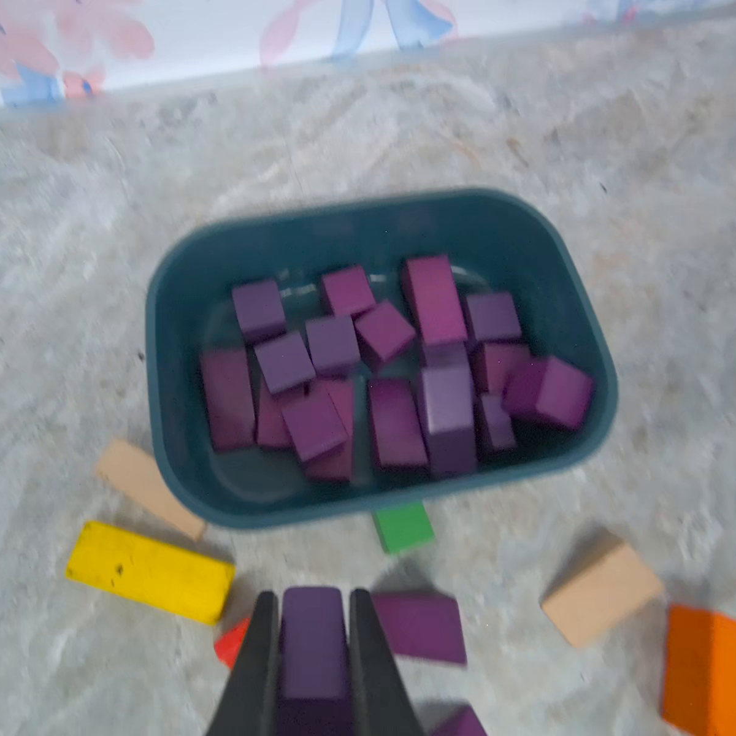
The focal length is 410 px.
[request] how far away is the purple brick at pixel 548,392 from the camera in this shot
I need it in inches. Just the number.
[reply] 8.6
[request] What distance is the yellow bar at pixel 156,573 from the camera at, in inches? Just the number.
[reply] 9.0
